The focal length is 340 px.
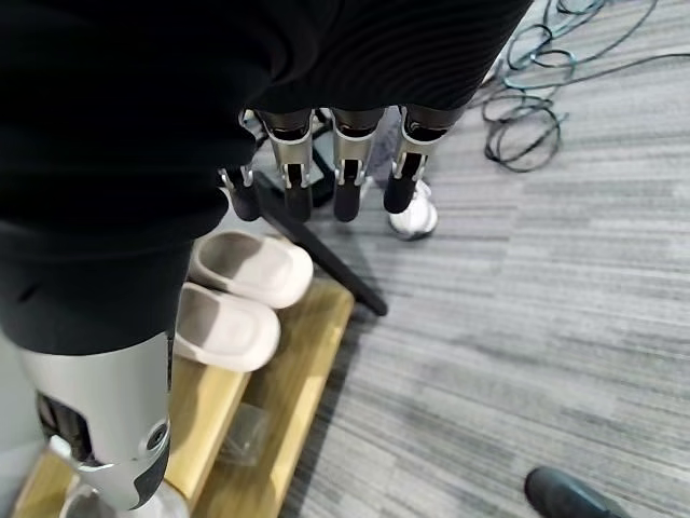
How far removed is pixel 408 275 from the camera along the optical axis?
776mm

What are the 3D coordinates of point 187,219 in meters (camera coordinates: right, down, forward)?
(-0.024, -0.009, 0.057)

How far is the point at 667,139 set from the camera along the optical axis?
0.613m

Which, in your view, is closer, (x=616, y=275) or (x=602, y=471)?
(x=602, y=471)

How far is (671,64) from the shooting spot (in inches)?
26.27

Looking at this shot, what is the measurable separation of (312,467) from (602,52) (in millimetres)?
1114

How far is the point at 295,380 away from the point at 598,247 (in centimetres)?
59.9

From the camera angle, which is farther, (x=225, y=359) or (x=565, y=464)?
(x=565, y=464)

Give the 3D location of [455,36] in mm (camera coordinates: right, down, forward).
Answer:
(26, -48, 69)

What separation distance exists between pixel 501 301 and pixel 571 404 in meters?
0.196

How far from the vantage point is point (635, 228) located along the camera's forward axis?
1.911 feet

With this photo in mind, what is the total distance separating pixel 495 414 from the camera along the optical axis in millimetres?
573

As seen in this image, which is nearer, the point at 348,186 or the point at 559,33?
the point at 348,186

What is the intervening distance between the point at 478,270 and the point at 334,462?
0.479 metres

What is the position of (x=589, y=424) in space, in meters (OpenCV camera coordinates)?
(0.387, 0.222, 0.505)

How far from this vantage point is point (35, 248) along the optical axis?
0.047 meters

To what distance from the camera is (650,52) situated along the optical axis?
70.2 cm

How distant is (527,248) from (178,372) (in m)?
0.655

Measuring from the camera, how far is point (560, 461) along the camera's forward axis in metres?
0.504

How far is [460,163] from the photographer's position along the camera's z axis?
0.844 meters

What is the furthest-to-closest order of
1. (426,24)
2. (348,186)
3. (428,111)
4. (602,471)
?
1. (602,471)
2. (348,186)
3. (428,111)
4. (426,24)

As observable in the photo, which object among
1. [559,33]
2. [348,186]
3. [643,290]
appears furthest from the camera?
[559,33]

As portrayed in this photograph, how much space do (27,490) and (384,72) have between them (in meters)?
0.648
